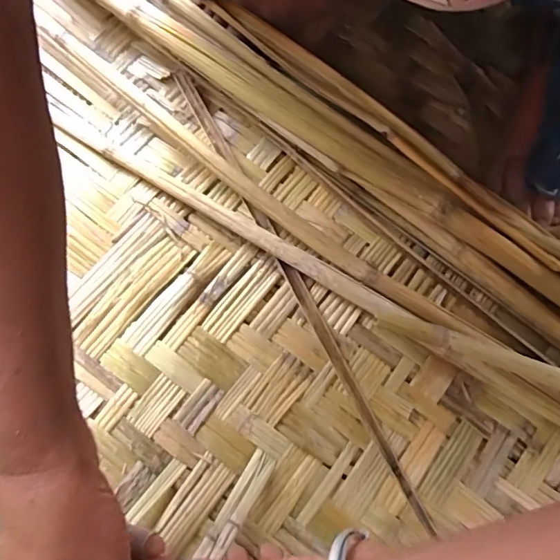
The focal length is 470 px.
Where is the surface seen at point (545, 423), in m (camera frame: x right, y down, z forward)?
(0.196, 0.106, 0.350)

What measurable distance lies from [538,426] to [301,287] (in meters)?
0.202

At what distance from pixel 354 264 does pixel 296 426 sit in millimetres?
129

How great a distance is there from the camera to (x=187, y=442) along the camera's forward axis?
1.131 ft

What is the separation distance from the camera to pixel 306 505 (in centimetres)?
33.7

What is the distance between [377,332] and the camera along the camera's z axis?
370 millimetres

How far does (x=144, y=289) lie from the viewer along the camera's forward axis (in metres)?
0.372

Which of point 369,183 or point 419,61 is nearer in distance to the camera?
point 369,183

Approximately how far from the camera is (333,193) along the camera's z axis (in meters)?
0.405

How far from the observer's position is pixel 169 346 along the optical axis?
0.361 metres

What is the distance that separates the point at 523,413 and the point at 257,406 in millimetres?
196

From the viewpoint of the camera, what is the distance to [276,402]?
1.157ft

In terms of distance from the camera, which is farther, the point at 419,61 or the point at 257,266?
the point at 419,61

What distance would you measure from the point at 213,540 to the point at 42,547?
11.2 cm

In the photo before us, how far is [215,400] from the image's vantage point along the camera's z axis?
35.3 centimetres

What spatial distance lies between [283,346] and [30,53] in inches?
9.62

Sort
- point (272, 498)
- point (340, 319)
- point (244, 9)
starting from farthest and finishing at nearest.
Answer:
point (244, 9), point (340, 319), point (272, 498)

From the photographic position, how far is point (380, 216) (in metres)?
0.397

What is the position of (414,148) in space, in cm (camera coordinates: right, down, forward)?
(10.7, -10.5, 37.9)

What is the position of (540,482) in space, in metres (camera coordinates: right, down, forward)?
(0.188, 0.147, 0.343)

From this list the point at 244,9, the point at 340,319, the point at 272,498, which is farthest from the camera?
the point at 244,9

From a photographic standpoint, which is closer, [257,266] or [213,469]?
[213,469]

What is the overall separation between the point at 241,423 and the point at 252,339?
0.204 ft
